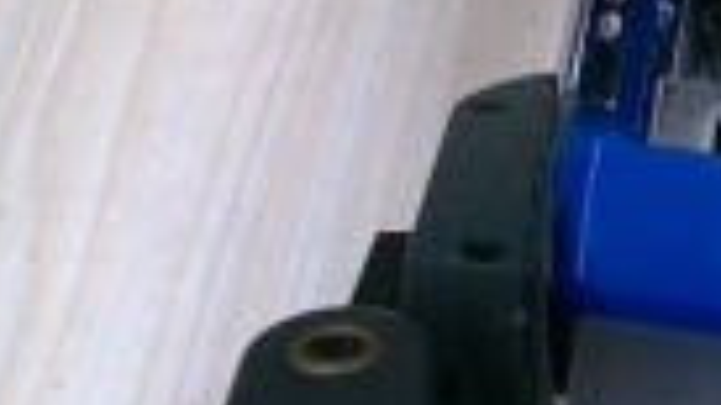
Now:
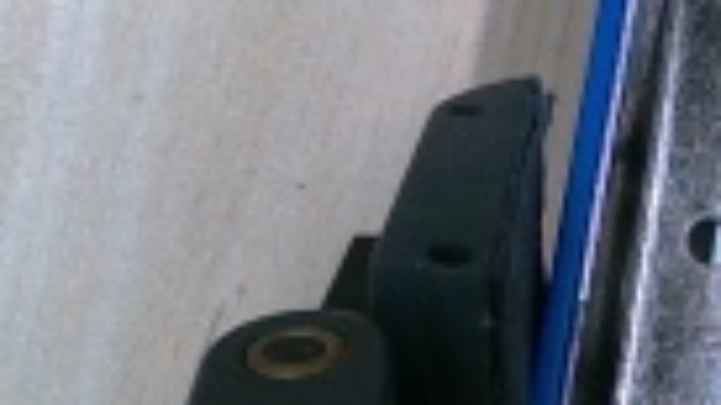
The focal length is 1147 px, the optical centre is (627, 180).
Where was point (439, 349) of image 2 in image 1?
on the gripper
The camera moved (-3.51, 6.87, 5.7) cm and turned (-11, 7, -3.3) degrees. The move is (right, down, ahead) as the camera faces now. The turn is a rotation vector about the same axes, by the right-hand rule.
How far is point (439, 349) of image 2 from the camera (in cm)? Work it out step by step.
Match in image 1: it moves with the camera, so can't triangulate
Estimated depth: about 7.4 cm
